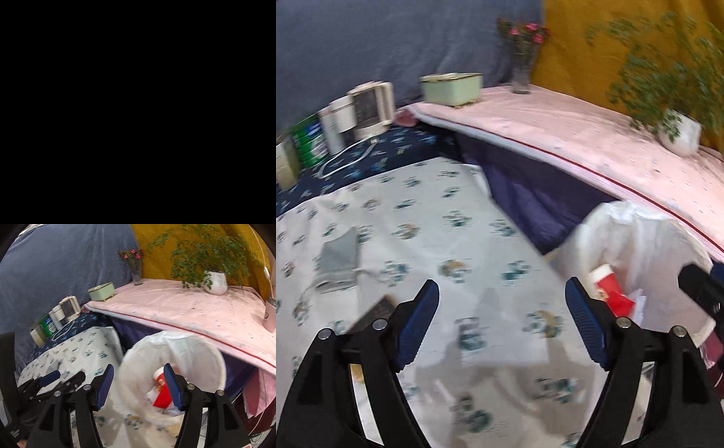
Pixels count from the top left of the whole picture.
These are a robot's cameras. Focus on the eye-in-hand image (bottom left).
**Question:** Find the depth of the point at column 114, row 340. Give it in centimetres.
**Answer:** 59.1cm

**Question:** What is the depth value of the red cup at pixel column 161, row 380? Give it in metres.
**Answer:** 0.339m

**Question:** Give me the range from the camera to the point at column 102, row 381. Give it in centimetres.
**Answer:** 8.4cm

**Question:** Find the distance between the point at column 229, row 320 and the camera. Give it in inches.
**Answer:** 10.3in

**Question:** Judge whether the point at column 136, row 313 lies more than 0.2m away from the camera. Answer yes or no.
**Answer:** Yes

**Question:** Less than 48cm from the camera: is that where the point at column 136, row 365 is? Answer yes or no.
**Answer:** Yes

